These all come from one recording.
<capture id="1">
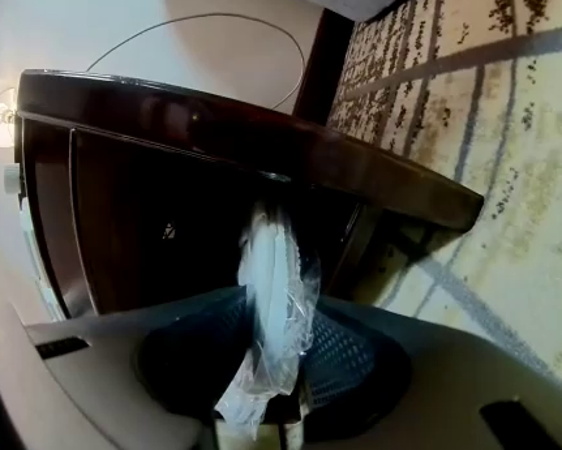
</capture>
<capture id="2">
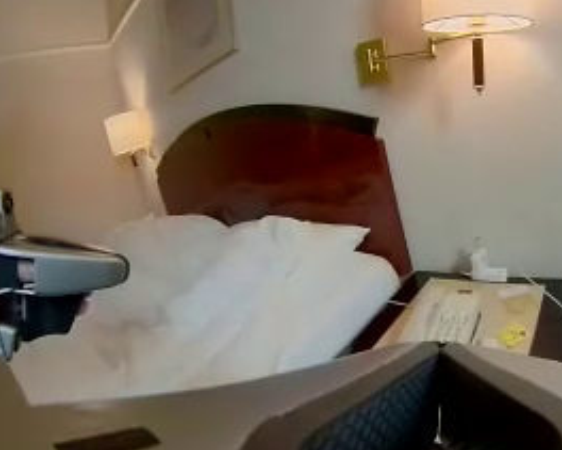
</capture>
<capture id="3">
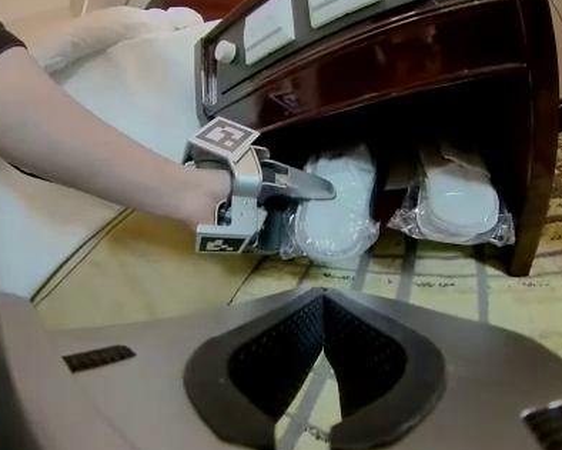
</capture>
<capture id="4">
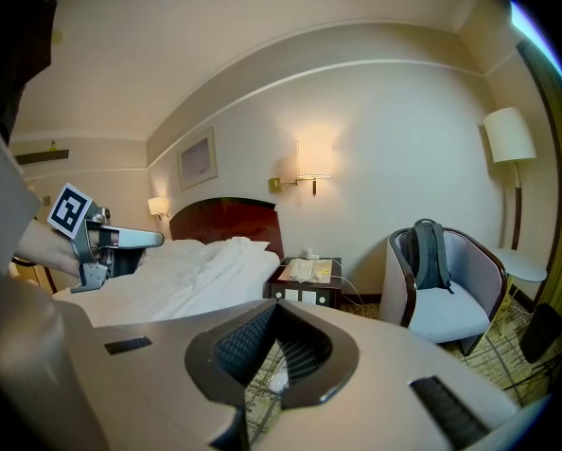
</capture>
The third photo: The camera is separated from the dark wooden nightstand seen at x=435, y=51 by 12 centimeters.
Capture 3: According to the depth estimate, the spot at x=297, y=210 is 28 centimeters from the camera.
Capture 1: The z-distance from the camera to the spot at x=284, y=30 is 42 centimeters.
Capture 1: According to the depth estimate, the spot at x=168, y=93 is 7 centimeters from the camera.
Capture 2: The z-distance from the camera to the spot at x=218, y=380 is 68 centimeters.
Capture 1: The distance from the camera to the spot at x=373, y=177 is 10 centimeters.
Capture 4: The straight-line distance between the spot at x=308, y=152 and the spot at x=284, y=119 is 51 centimeters.
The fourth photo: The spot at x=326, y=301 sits 80 centimeters from the camera.
